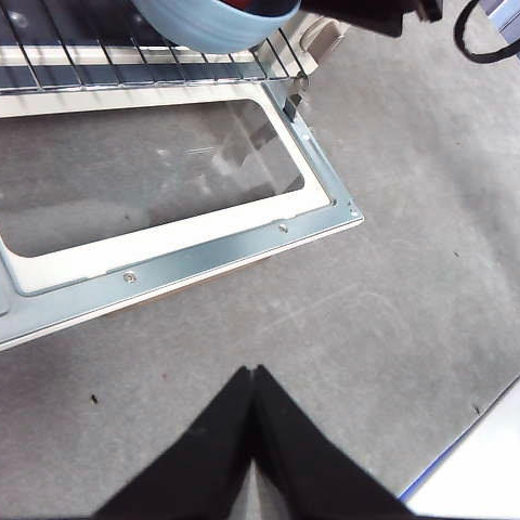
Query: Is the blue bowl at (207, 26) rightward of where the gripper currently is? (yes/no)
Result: no
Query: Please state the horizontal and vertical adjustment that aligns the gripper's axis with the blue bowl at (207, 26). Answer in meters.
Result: 0.028 m to the left, 0.099 m up
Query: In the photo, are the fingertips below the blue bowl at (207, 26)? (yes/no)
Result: yes
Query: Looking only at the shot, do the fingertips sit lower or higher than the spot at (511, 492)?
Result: higher
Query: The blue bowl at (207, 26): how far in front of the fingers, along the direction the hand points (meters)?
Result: 0.221 m
